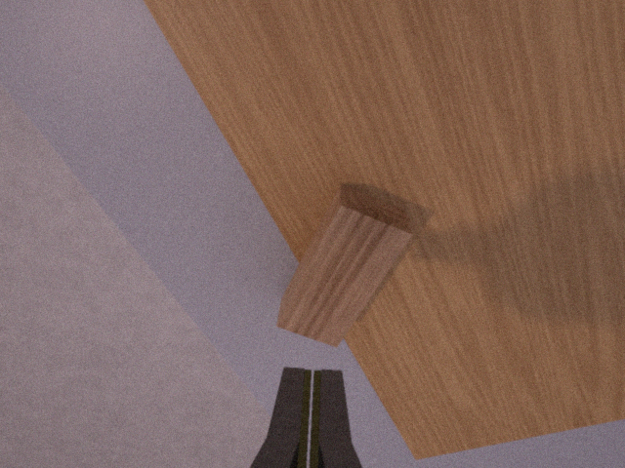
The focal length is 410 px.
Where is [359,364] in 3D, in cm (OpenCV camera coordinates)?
(2.7, 7.4, 23.6)

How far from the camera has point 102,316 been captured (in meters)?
1.36

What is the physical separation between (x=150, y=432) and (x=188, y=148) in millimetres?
1844

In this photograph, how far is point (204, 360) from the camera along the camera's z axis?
1.45 metres

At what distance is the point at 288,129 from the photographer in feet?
0.55

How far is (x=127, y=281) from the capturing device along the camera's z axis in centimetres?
127.8

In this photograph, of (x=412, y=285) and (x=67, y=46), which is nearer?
(x=67, y=46)

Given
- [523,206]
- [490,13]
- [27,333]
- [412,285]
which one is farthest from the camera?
[27,333]

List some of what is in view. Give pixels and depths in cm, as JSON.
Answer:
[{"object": "block", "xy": [343, 265], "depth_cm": 17.6}]

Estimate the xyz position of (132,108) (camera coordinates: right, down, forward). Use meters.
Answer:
(-0.073, -0.051, 0.168)

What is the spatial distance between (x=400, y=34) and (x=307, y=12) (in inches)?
1.33

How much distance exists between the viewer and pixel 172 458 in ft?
5.87

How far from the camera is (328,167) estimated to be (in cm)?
17.4

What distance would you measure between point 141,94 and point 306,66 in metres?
0.07

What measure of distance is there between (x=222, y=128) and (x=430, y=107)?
8.2 cm

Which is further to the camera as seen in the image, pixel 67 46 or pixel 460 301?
pixel 460 301

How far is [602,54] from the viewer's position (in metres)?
0.15

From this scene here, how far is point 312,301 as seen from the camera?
18.7 centimetres
